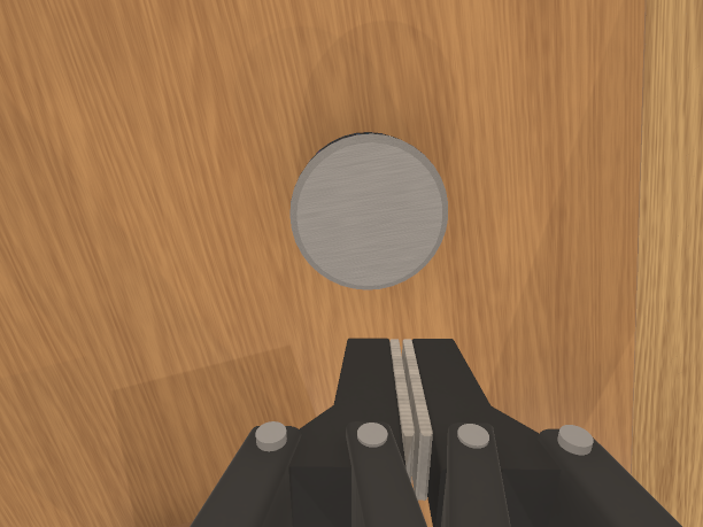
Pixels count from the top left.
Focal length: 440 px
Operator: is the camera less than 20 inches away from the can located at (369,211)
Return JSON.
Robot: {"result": true}
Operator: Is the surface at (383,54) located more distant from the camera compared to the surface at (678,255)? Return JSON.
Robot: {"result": false}
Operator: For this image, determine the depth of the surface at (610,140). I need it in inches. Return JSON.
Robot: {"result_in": 10.0}
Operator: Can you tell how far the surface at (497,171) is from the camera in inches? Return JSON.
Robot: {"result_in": 10.2}
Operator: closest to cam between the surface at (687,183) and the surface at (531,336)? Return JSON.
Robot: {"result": "surface at (531,336)"}
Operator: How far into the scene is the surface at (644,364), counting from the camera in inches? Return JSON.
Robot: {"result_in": 40.2}
